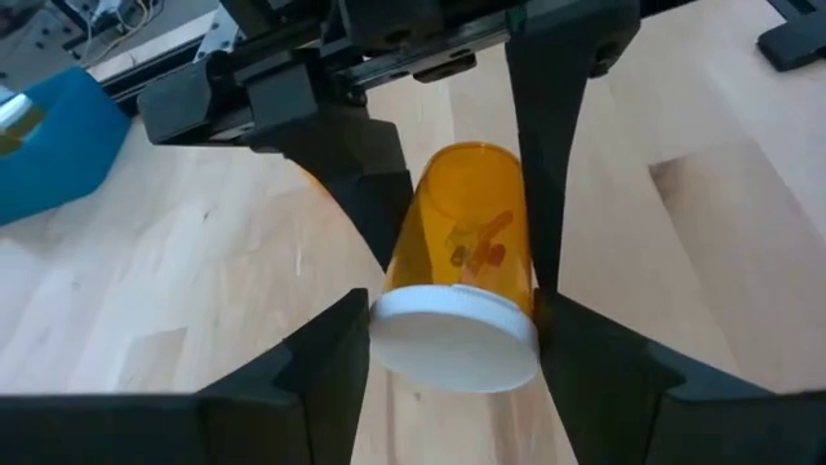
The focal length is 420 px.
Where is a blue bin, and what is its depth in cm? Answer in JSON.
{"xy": [53, 172], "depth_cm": 37.4}
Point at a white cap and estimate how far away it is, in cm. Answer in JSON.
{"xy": [452, 333], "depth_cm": 9.6}
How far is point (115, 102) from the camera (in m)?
0.450
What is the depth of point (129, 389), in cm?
25.5
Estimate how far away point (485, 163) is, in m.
0.123
